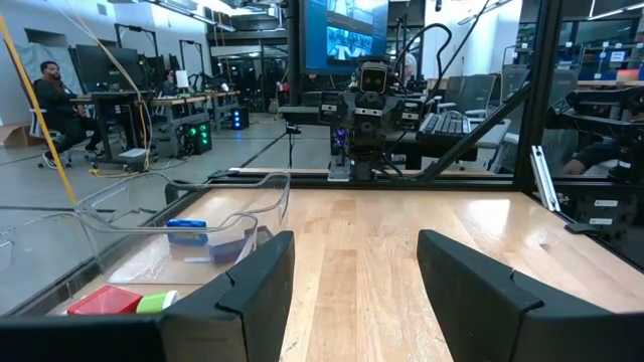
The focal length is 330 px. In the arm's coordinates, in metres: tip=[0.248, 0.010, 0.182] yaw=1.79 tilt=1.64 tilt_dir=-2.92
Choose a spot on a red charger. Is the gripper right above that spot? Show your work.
Red charger: pixel (111, 301)
Where the gripper would land: below the image
Gap right in the image: about -0.235 m
Gap up in the image: about 0.187 m
Image right, in the arm's axes = (cos(yaw), sin(yaw)) = (cos(1.79), sin(1.79)) = (-0.217, 0.976)
Image up, in the arm's axes = (-sin(yaw), cos(yaw)) = (-0.976, -0.217)
Move = gap right * image right + gap up * image up = -0.235 * (-0.217, 0.976) + 0.187 * (-0.976, -0.217) = (-0.132, -0.270) m
New position = tip + move = (0.248, 0.010) + (-0.132, -0.270) = (0.116, -0.260) m
Length of the move = sqrt((-0.132)^2 + (-0.270)^2) = 0.301 m
Lined up (within 0.02 m)? 0.301 >= 0.02, so no
